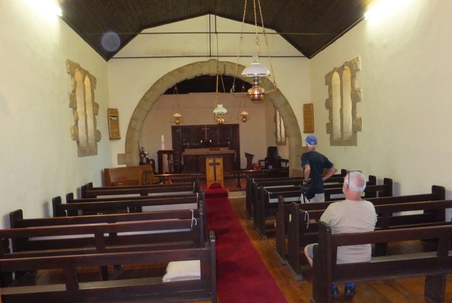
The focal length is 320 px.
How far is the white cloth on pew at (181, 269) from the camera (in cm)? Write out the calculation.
Opposite edges: (163, 277), (200, 274)
Physical size ≈ 28.3 cm
Size in the image = √((200 - 163)² + (277 - 274)²) = 37 px
Depth = focal length · physical size / size in the image = 320 · 28.3 / 37 = 244.8 cm
